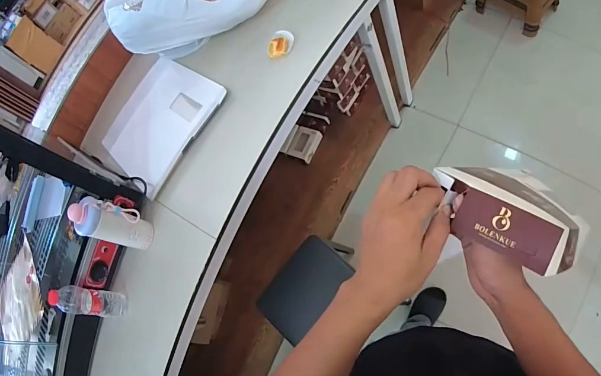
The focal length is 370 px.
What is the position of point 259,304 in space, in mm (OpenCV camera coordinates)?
(-148, 381, 1180)

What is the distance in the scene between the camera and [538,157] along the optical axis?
135.7 cm

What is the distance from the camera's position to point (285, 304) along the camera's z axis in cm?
108.7

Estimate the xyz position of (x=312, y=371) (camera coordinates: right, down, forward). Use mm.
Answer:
(4, 170, 312)

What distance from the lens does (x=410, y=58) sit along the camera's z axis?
1.70 metres

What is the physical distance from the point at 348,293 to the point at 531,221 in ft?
0.58

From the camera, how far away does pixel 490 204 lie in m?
0.30

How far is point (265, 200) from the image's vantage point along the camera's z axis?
1.74 meters

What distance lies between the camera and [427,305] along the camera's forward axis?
4.183ft

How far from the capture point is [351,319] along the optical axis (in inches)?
12.06

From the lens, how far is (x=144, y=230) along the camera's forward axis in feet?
2.75

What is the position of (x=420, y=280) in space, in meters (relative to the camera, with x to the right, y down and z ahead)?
(0.102, 0.079, 0.294)

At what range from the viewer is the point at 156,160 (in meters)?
0.92
